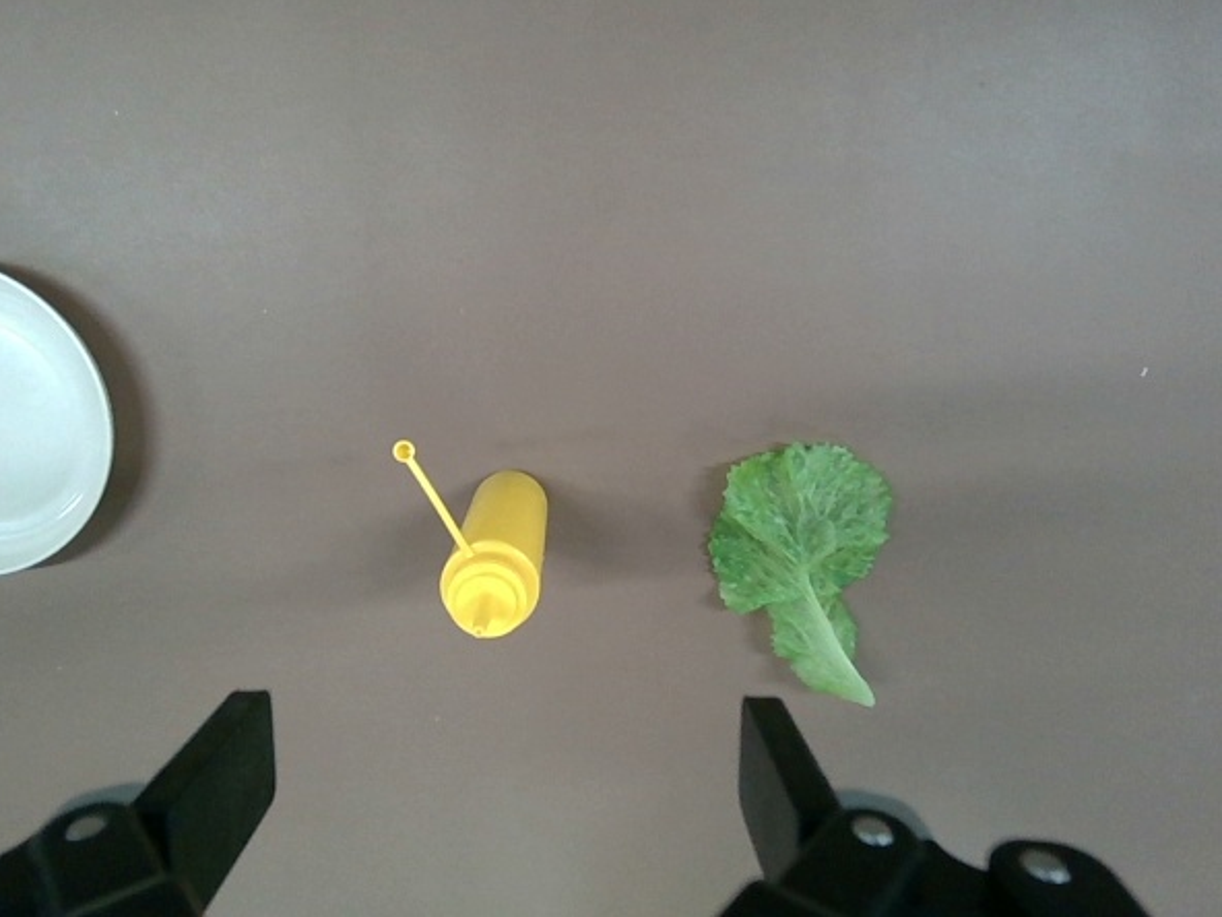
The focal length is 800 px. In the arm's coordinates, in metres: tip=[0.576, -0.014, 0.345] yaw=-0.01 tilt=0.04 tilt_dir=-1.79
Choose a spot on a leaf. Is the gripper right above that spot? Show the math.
Leaf: at (801, 523)
Where the gripper would land: (549, 432)
Error right in the picture: about 0.157 m
Error up in the picture: about -0.055 m
Picture right, in the arm's axes = (cos(yaw), sin(yaw)) = (cos(-0.01), sin(-0.01)) = (1.000, -0.010)
Picture up, in the arm's axes = (-sin(yaw), cos(yaw)) = (0.010, 1.000)
Move = error right * picture right + error up * picture up = 0.157 * (1.000, -0.010) + (-0.055) * (0.010, 1.000) = (0.156, -0.057) m
Target = tip + move = (0.576, -0.014) + (0.156, -0.057) = (0.732, -0.071) m
Distance to move = sqrt(0.156^2 + (-0.057)^2) = 0.166 m
Lined up (within 0.02 m)? 0.166 >= 0.02, so no
